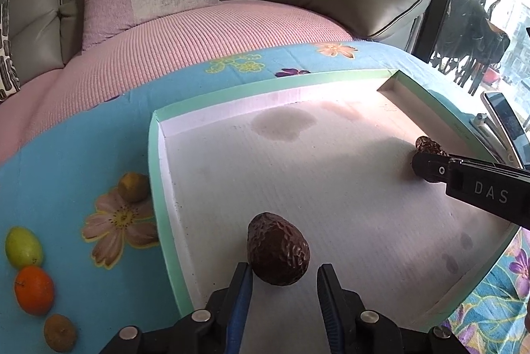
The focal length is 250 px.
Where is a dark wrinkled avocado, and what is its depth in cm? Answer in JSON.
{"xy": [277, 247], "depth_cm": 11.3}
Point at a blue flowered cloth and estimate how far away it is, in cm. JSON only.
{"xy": [105, 263], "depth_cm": 14.1}
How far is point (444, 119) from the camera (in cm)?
22.8
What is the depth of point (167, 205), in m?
0.145
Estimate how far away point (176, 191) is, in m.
0.174
